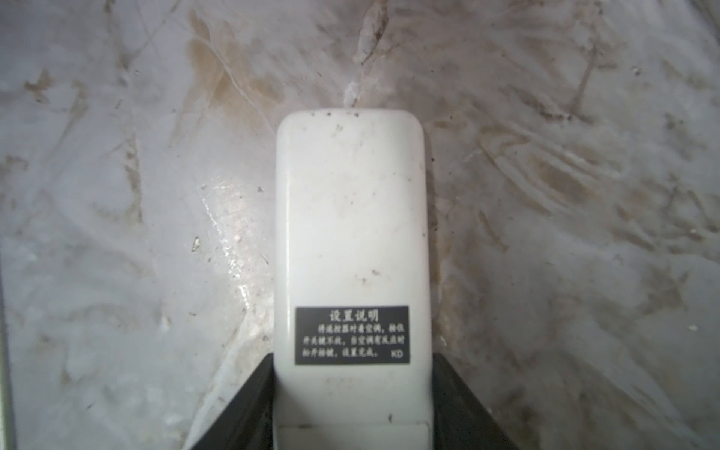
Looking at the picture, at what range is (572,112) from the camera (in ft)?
0.362

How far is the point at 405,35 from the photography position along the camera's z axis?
0.375 ft

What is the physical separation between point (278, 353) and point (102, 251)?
0.285ft

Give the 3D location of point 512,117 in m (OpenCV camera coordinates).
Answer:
(0.069, -0.043, 0.110)

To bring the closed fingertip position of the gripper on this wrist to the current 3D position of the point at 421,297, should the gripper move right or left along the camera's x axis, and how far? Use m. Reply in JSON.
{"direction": "right", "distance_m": 0.023}

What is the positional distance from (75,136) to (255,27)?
9.0 centimetres

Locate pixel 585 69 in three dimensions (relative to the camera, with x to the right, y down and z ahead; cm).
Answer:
(10.3, -6.4, 11.3)

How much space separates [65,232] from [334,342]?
0.121 meters

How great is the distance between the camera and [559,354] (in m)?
0.099

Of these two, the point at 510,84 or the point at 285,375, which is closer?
the point at 285,375

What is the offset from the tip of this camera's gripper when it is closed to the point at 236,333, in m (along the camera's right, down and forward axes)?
(-0.046, -0.009, 0.006)

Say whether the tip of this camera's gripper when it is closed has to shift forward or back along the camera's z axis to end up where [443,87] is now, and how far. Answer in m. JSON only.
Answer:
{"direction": "forward", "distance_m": 0.017}

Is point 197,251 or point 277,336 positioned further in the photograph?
point 197,251

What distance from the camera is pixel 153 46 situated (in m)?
0.114

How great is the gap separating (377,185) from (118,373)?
0.121m

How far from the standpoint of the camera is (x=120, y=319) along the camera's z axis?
0.101m

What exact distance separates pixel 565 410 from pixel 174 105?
0.198 m

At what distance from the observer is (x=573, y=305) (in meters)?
0.101

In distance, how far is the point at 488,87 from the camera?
0.112m

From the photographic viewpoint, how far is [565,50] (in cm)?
11.4

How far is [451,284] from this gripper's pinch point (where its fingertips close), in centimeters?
4.9

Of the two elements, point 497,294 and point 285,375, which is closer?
point 285,375

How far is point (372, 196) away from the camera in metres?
0.087

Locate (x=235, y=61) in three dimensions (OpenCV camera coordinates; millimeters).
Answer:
(-53, -68, 113)

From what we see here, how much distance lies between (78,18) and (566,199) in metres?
0.230
